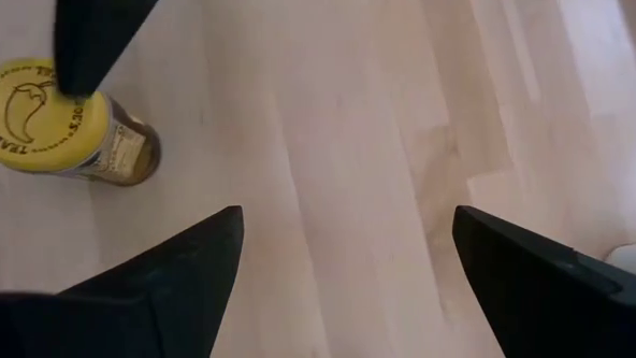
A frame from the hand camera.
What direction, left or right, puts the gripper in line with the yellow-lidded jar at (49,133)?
Hmm, left.
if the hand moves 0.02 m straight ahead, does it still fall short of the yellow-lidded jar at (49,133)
yes
